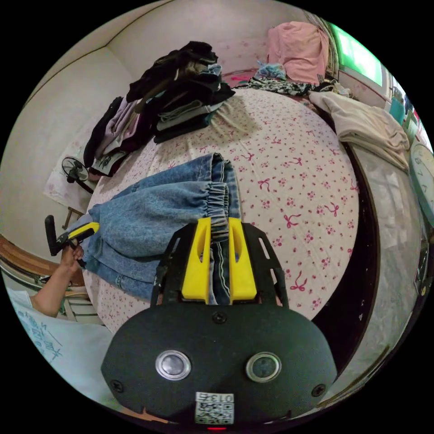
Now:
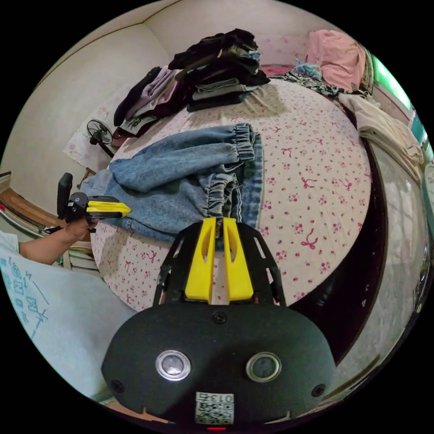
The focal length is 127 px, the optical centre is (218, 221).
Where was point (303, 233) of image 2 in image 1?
[291, 277]
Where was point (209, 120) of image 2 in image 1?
[178, 153]
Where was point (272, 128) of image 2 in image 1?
[245, 155]
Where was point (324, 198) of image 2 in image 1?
[311, 234]
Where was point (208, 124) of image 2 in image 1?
[177, 158]
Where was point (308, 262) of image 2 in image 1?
[299, 303]
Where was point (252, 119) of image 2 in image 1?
[222, 147]
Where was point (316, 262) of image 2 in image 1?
[307, 302]
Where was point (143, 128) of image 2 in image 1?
[114, 166]
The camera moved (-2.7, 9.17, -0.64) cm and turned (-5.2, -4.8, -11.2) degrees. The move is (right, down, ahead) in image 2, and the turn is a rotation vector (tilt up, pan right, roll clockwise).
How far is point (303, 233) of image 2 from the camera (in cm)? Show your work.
Same point in image 1: (291, 277)
Lens distortion: too large to triangulate
Depth ~ 20.5 cm
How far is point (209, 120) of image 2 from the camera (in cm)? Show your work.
Same point in image 1: (178, 153)
Lens distortion: too large to triangulate
Depth ~ 43.0 cm
